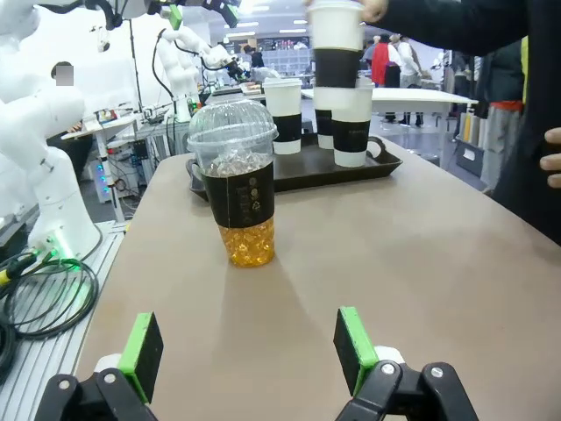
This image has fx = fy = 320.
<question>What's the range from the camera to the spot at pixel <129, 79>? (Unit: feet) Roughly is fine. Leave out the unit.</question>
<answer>7</answer>
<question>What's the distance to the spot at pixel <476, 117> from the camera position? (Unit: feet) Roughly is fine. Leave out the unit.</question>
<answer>9</answer>
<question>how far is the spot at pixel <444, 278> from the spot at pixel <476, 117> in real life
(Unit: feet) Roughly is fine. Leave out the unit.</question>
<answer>11</answer>
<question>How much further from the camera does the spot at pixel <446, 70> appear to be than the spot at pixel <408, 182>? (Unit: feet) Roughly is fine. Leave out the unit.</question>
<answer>12</answer>
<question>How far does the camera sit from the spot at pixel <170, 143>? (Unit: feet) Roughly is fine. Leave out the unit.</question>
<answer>7</answer>
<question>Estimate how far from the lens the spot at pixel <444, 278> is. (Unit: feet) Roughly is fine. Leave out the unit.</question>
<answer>1</answer>
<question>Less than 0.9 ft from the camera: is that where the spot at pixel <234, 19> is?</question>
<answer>No</answer>
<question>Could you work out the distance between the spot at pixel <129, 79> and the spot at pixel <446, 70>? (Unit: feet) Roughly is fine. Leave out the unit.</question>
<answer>15</answer>
